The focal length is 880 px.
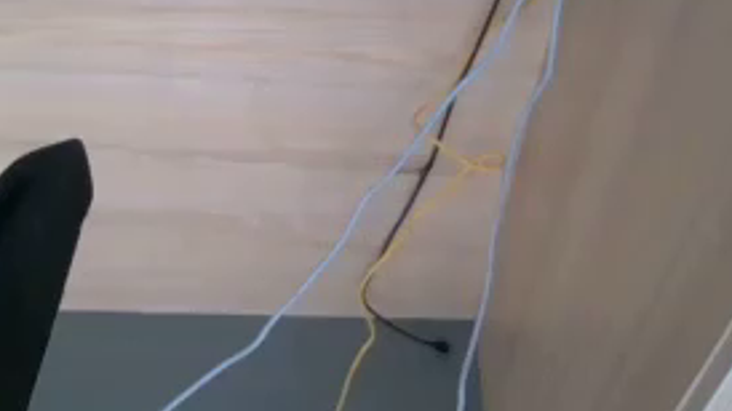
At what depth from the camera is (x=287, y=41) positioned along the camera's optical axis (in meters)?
0.94

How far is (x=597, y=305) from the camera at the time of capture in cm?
76.0

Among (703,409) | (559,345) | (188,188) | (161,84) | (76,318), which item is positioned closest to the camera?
(703,409)

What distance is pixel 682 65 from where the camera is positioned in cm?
61.3

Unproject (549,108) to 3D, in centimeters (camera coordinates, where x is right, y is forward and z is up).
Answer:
(18.6, 91.1, 9.8)

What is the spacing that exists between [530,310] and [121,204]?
1.691ft

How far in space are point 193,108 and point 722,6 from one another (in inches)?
24.02

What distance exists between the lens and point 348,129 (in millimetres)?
1025

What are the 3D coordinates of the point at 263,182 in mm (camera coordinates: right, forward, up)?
(-125, 1086, 25)

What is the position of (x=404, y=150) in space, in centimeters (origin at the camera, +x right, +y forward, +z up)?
(4.5, 104.7, 6.2)

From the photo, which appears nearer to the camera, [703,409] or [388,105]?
[703,409]

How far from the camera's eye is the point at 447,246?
1.16 m

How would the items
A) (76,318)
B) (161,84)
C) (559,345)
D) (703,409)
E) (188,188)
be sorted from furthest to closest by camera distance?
(76,318)
(188,188)
(161,84)
(559,345)
(703,409)

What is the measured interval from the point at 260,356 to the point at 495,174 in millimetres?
411

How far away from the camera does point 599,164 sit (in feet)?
2.51

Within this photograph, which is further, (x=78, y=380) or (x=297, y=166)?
(x=78, y=380)

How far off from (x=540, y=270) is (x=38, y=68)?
579mm

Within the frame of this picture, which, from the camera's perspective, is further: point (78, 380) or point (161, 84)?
point (78, 380)

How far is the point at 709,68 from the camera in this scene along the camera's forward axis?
0.58 metres

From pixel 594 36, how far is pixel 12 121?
0.65m

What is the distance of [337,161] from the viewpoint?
1.06 metres

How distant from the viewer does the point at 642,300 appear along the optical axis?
666mm

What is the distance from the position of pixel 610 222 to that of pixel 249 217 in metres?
0.52
